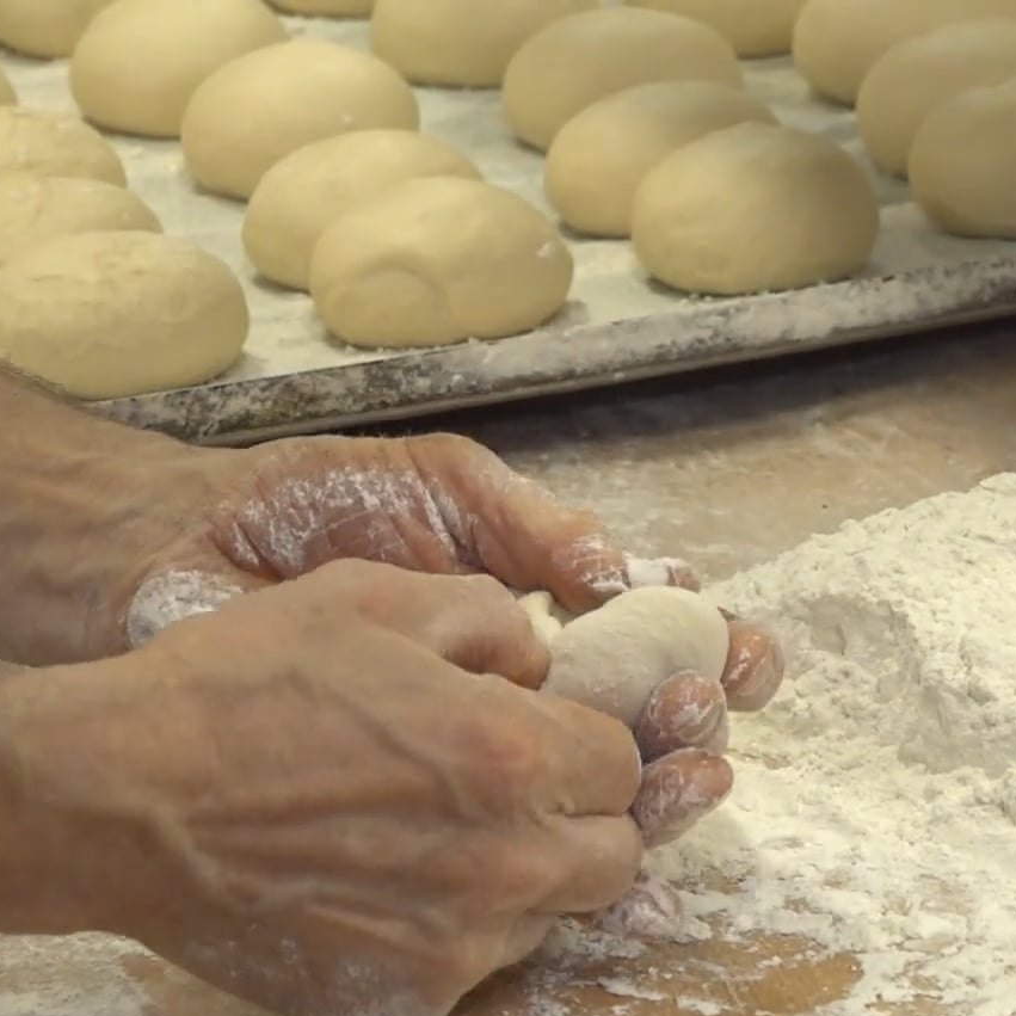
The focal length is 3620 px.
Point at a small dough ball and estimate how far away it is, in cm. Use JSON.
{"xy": [438, 266], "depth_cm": 100.4}
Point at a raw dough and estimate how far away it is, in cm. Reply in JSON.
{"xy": [115, 313], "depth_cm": 98.1}
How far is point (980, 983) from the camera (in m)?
0.742
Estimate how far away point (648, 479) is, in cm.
98.6
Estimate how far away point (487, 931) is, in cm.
71.7
